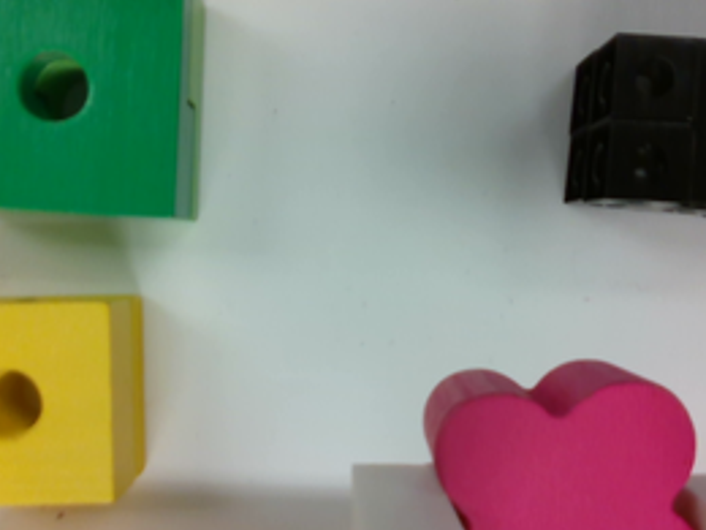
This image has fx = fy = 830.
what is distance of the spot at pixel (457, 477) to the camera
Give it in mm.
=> The distance from the camera to the spot at pixel (457, 477) is 121 millimeters.
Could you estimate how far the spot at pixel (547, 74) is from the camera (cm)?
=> Measured from the camera, the spot at pixel (547, 74) is 23.1 centimeters away.
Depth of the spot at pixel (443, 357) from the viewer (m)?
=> From the lens, the spot at pixel (443, 357) is about 0.234 meters away.
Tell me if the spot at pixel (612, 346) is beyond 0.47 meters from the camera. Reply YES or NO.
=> NO
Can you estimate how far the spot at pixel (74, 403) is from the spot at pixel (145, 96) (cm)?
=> The 3D distance between the spot at pixel (145, 96) and the spot at pixel (74, 403) comes to 7.7 centimeters.
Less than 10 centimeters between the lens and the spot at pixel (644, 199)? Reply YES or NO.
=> NO
